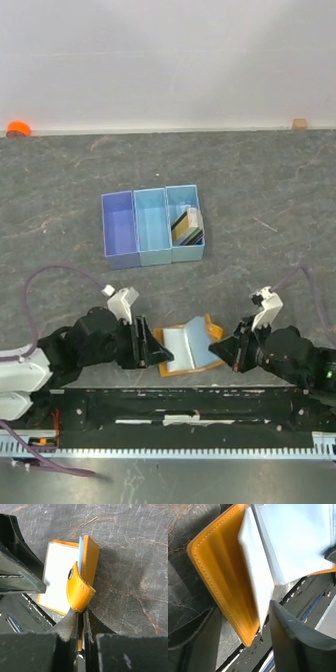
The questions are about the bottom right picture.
Input: i need the depth for pixel [247, 578]
(in inches) Round it. Digits only.
Output: 6
Input: which one is more distant pixel [316, 626] or pixel [188, 612]
Output: pixel [316, 626]
Input: Distance of pixel [332, 603] from the lens? (in inches) Round it. Digits only.
Output: 16
Input: From pixel [247, 578], how far is pixel [188, 612]? (in inches) Round it. Digits only.
Output: 2
Input: How far is pixel [284, 642] from where the picture was taken? (in inches) Round it. Digits only.
Output: 4
Input: please estimate depth for pixel [291, 604]
(in inches) Round it. Digits only.
Output: 10
